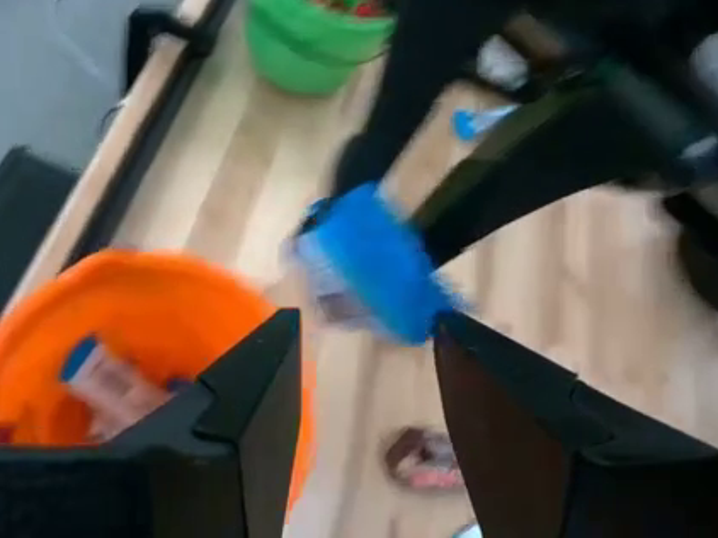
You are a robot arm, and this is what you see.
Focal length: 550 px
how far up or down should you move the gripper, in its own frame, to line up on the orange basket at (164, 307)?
3.9 inches down
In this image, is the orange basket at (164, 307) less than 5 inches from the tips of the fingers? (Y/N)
N
